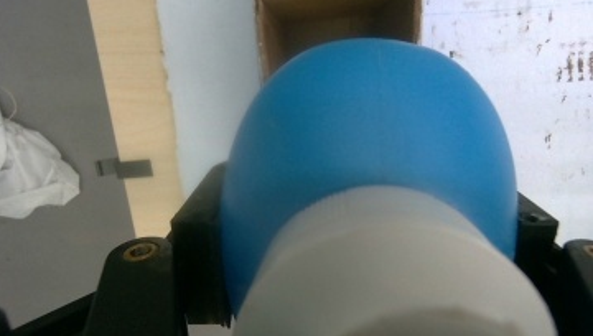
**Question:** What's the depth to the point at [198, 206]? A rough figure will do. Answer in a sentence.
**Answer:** That's 95 millimetres.

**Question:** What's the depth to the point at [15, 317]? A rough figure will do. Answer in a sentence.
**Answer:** That's 1278 millimetres.

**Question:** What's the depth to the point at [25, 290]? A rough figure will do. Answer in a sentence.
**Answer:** That's 1251 millimetres.

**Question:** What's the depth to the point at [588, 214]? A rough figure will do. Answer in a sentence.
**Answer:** That's 399 millimetres.

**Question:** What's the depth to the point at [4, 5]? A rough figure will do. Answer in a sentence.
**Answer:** That's 1040 millimetres.

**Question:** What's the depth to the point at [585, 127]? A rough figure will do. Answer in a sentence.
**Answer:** That's 375 millimetres.

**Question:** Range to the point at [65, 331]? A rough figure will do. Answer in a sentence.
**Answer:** I'd estimate 78 millimetres.

